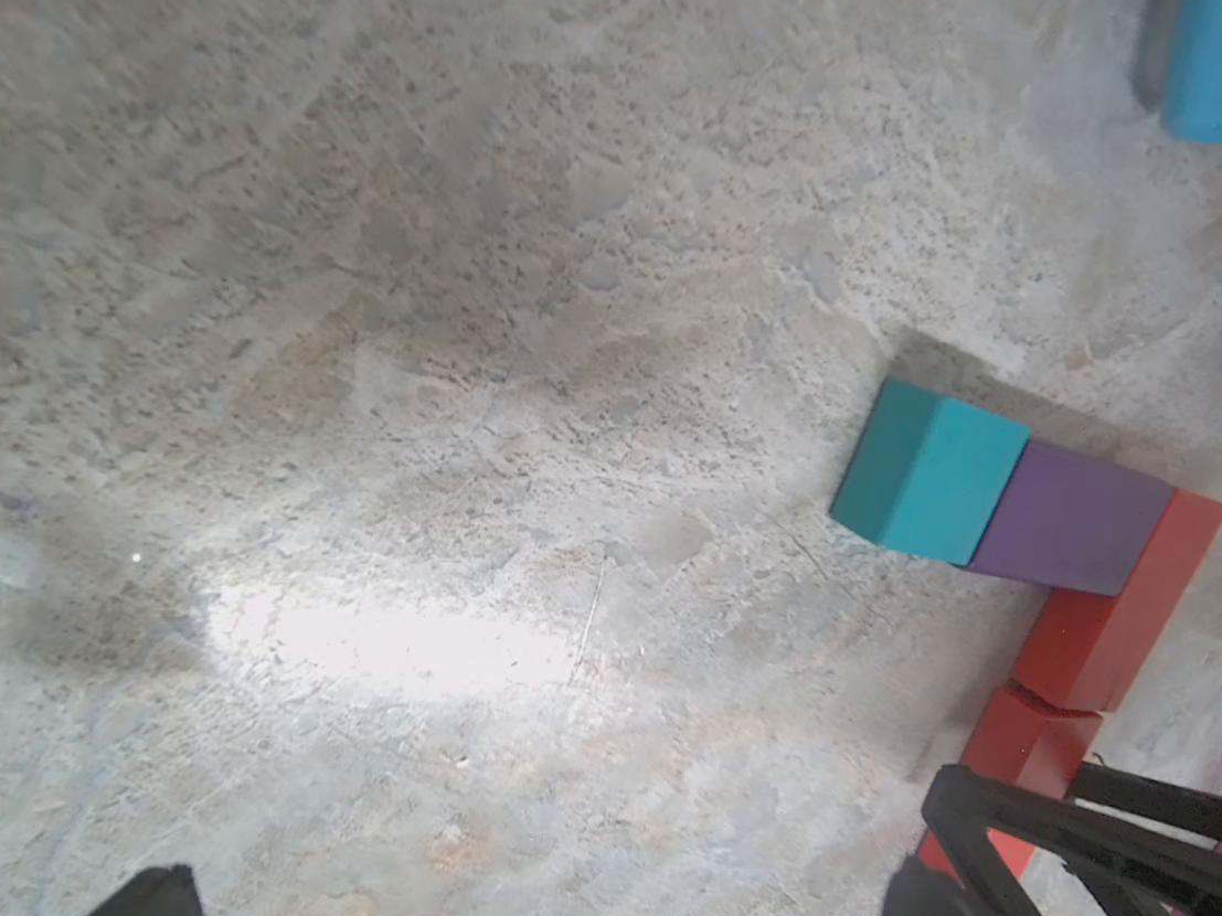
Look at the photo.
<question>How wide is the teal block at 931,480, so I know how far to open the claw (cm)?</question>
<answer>Somewhere near 3.1 cm.</answer>
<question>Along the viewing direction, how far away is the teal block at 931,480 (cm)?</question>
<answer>14.4 cm.</answer>
